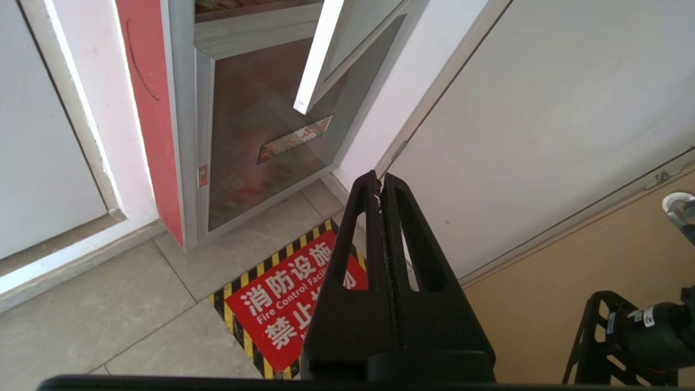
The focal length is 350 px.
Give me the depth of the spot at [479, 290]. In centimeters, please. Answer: 109 cm.
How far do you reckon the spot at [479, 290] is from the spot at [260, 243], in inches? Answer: 32 in.
